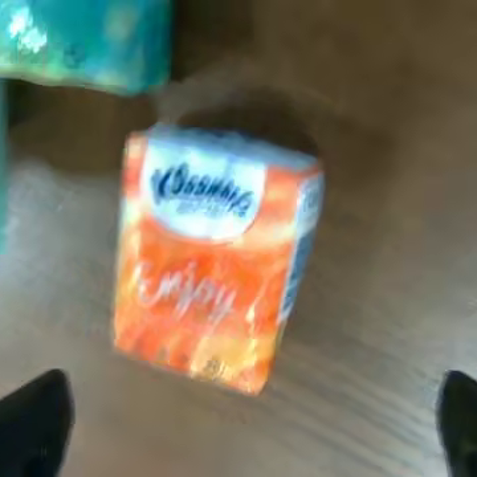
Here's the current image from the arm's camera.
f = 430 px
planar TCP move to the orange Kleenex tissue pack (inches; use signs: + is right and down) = [-0.4, -0.6]
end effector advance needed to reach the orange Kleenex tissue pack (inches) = 1.4
